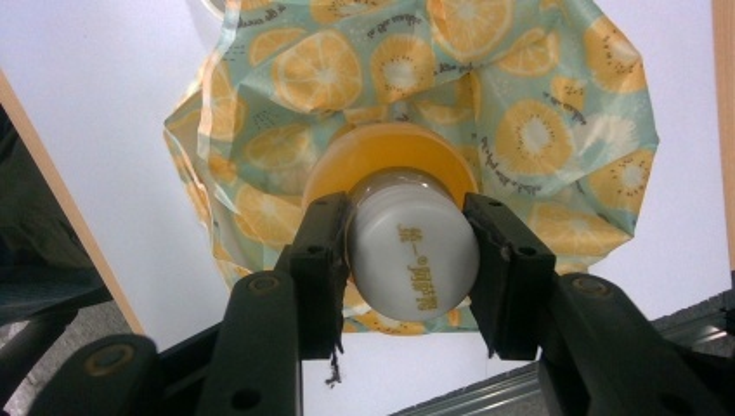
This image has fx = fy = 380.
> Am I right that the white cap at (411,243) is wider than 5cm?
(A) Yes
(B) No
(B) No
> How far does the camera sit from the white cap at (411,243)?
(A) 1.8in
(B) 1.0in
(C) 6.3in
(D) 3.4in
(D) 3.4in
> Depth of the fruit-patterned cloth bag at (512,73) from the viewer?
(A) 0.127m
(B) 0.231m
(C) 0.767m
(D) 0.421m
(B) 0.231m
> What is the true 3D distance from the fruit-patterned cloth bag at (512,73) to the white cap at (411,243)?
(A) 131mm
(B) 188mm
(B) 188mm
